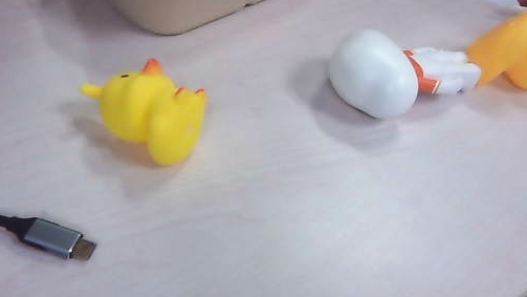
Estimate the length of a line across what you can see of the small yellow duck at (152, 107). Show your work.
True size ~ 5.0 cm
Endpoints: (110, 79), (197, 138)
Size in pixels = sqrt((197 - 110)**2 + (138 - 79)**2) = 105 px
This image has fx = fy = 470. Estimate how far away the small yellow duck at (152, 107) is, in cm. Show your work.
Distance = focal length * true size / size in pixels = 470 * 5.0 / 105 = 22.4 cm
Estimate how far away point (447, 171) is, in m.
0.239
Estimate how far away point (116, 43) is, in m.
0.296
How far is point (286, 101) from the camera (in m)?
0.268
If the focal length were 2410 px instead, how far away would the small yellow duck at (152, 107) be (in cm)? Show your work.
Distance = focal length * true size / size in pixels = 2410 * 5.0 / 105 = 114.8 cm
